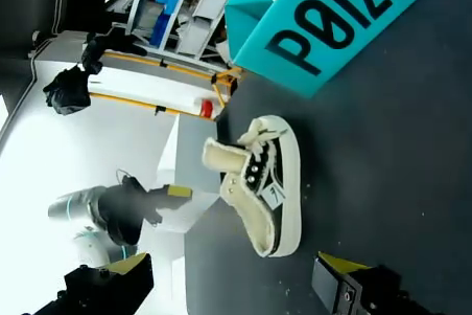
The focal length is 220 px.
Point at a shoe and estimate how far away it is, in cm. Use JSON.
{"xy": [259, 194], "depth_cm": 33.2}
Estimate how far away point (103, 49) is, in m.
1.573
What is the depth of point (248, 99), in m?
0.580
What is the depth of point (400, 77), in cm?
19.8
